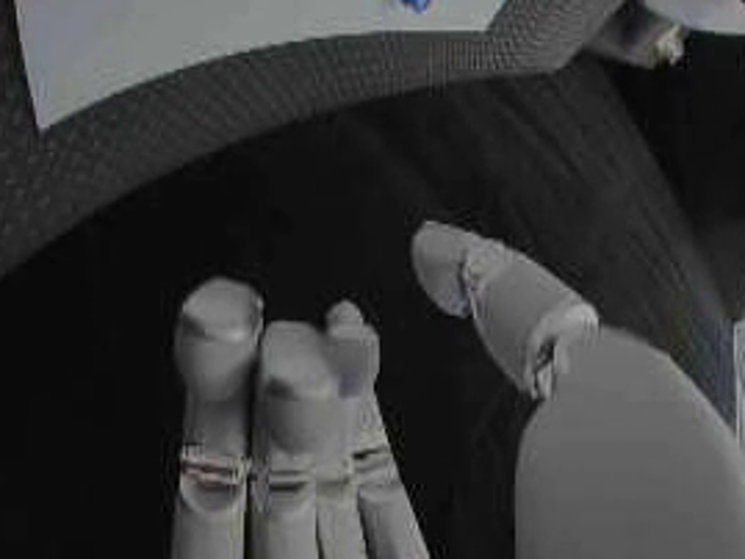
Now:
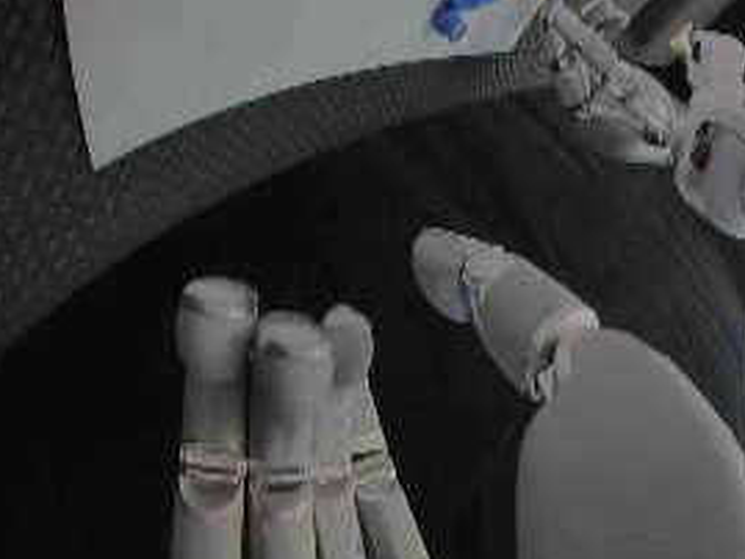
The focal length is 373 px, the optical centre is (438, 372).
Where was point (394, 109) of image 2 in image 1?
[360, 83]
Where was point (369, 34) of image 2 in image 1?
[328, 0]
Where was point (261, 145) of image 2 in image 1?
[216, 112]
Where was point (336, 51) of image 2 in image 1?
[292, 15]
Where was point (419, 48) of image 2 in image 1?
[383, 18]
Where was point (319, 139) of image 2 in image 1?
[279, 110]
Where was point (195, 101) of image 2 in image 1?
[142, 61]
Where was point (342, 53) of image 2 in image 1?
[299, 19]
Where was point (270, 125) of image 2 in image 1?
[224, 92]
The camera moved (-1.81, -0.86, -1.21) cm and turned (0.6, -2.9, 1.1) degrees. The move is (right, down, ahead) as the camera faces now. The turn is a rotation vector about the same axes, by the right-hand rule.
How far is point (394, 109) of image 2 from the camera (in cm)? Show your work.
In image 1: (360, 83)
Lens distortion: too large to triangulate
Depth by eye ≈ 30.2 cm
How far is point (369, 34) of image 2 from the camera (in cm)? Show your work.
In image 1: (328, 0)
Lens distortion: too large to triangulate
Depth by eye ≈ 19.8 cm
